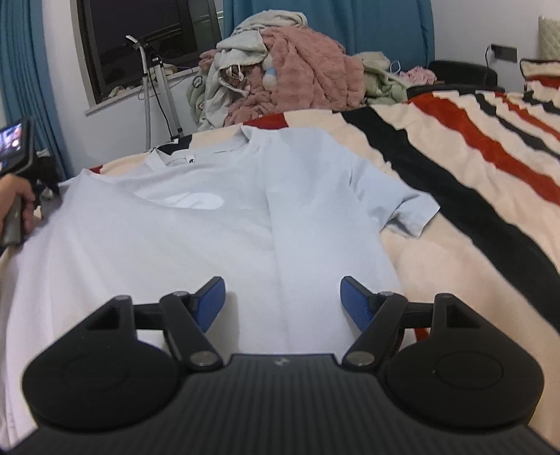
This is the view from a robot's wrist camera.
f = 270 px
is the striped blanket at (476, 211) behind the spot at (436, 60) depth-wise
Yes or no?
No.
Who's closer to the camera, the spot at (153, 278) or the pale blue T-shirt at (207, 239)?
spot at (153, 278)
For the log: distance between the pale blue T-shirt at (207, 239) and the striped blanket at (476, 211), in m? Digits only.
0.303
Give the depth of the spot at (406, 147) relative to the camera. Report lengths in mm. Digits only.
403
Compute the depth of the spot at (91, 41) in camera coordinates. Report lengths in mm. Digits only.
1183
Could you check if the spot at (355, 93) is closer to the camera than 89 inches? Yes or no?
Yes.
